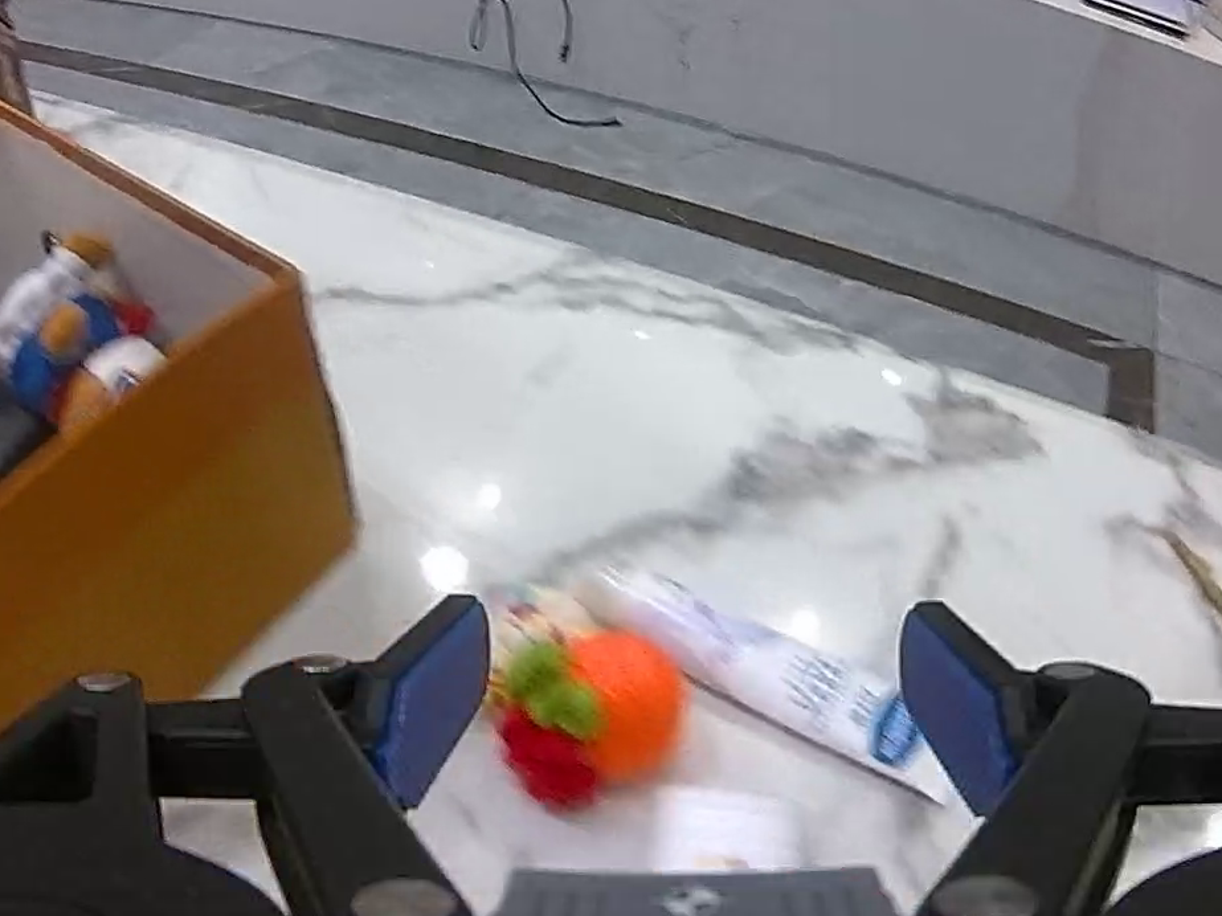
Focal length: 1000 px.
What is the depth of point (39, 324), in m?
0.281
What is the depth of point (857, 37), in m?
1.196
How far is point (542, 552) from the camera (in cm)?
33.3
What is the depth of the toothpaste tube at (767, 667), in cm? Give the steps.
True size ≈ 2.6 cm
Opposite edges: (748, 709), (784, 633)
Size in the image = √((784 - 748)² + (709 - 633)²) = 84 px
Distance from the camera = focal length · true size / size in the image = 1000 · 2.6 / 84 = 31.0 cm
